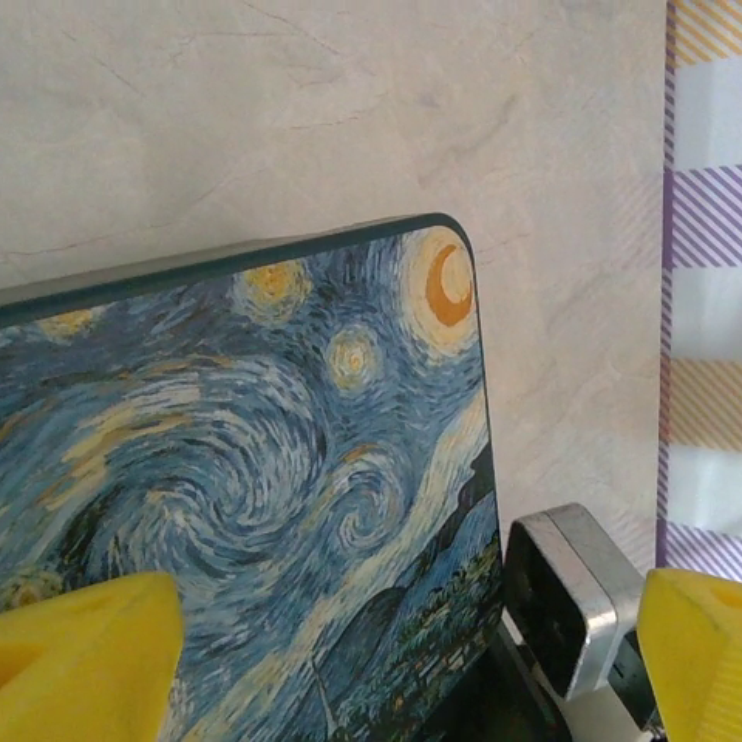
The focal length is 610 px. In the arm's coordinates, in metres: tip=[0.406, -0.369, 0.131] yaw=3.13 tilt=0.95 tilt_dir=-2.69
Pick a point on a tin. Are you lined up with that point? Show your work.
Tin: at (226, 449)
Where the gripper would land, going straight down: (267, 552)
Gap right in the picture ≈ -0.009 m
Gap up in the picture ≈ 0.022 m
Picture right, in the arm's axes = (cos(yaw), sin(yaw)) = (cos(3.13), sin(3.13)) = (-1.000, 0.012)
Picture up, in the arm's axes = (-sin(yaw), cos(yaw)) = (-0.012, -1.000)
Move = gap right × picture right + gap up × picture up = -0.009 × (-1.000, 0.012) + 0.022 × (-0.012, -1.000) = (0.009, -0.022) m
New position = tip + move = (0.406, -0.369) + (0.009, -0.022) = (0.415, -0.391) m
Length of the move = √(0.009² + (-0.022)²) = 0.024 m
Lined up (within 0.02 m)? 0.024 ≥ 0.02, so no
